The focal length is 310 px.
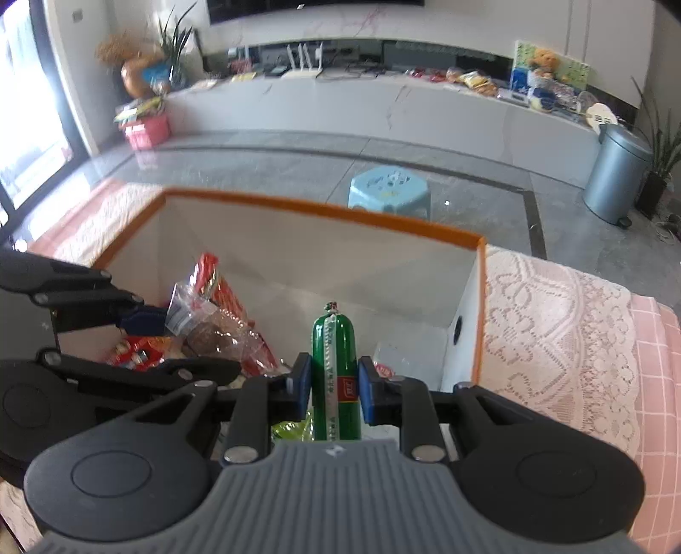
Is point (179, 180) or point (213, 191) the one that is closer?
point (213, 191)

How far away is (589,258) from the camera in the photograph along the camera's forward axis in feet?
2.817

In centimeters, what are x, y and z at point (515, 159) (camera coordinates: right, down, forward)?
(80.6, -57.7, 120.0)

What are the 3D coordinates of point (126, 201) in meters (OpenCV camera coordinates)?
(-0.389, -0.158, 0.480)

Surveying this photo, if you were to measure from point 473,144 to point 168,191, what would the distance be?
1361mm

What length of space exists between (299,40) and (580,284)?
68.60 inches

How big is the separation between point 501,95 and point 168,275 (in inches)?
56.72

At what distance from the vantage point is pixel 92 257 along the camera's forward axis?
0.385 metres

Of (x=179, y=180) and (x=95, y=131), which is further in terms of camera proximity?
(x=95, y=131)

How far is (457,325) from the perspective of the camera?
22.8 cm

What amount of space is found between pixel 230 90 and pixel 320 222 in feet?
5.458

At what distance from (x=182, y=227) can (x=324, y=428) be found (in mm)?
259

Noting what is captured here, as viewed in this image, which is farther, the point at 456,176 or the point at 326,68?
the point at 326,68

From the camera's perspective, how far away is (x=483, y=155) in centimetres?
125.6

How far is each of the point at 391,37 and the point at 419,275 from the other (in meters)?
1.544

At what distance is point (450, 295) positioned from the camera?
0.239 m

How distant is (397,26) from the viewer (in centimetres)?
112.1

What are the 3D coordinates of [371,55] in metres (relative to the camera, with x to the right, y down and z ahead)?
(0.175, -1.176, 1.305)

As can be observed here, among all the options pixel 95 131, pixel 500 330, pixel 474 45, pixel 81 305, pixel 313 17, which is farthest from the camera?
pixel 95 131

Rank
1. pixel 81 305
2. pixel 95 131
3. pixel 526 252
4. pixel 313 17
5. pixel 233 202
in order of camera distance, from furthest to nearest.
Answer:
1. pixel 95 131
2. pixel 313 17
3. pixel 526 252
4. pixel 233 202
5. pixel 81 305

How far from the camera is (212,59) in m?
1.534

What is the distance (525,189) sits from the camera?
111.0cm

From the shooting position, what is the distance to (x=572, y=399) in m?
0.217
